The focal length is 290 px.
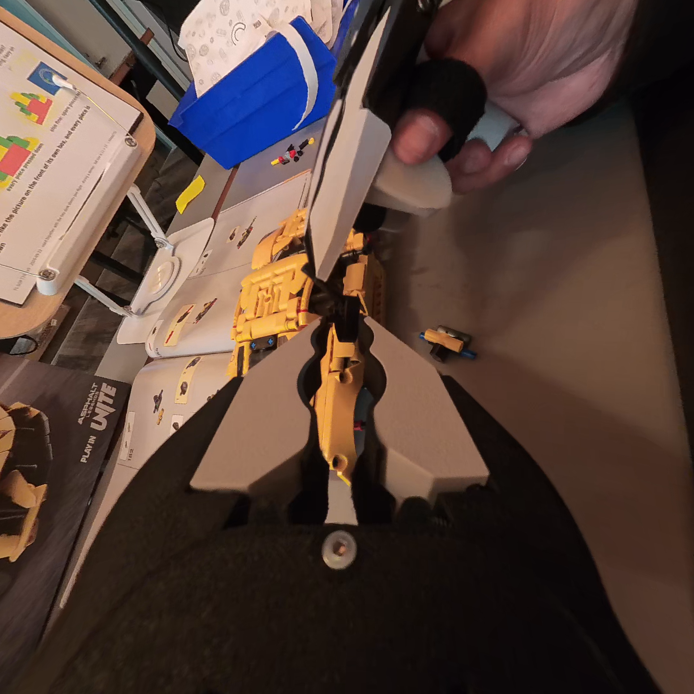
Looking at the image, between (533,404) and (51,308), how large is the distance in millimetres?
448

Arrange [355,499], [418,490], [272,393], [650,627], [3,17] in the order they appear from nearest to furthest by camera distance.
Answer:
[418,490] → [272,393] → [650,627] → [355,499] → [3,17]

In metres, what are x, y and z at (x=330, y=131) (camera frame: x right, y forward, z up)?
(-0.008, 0.146, 0.108)

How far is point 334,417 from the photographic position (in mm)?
164

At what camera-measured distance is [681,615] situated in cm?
10.9

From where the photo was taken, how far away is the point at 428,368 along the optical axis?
3.87 inches

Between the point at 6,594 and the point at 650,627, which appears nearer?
the point at 650,627

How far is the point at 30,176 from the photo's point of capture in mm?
308

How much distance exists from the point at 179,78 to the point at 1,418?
4886mm

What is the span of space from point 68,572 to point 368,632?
1.490 ft

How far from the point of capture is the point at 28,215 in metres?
0.303

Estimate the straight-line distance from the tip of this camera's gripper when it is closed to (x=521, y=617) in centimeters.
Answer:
12.5

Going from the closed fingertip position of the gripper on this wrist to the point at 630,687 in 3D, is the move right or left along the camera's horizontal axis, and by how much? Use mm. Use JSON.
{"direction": "right", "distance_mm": 38}

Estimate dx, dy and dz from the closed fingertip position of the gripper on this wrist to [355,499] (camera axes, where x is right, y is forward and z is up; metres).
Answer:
(0.005, 0.029, -0.109)

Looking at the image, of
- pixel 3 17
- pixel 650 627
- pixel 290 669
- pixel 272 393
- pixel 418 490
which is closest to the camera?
pixel 290 669

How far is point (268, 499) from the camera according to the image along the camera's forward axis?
0.060 metres

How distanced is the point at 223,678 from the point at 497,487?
57 mm

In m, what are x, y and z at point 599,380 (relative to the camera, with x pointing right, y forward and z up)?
(0.128, 0.148, -0.017)

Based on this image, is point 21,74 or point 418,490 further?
point 21,74

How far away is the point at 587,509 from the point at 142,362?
0.496 meters

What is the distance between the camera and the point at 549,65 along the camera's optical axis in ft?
0.429

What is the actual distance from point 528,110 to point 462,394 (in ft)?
0.557

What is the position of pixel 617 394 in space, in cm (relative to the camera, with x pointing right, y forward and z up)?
(13.2, 14.2, -2.3)

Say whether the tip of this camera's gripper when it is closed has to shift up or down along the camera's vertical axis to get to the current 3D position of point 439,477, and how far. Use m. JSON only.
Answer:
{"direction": "down", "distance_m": 0.044}

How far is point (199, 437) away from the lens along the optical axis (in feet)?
0.242

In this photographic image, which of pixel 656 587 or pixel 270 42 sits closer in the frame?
pixel 656 587

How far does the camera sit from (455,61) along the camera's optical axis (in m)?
0.110
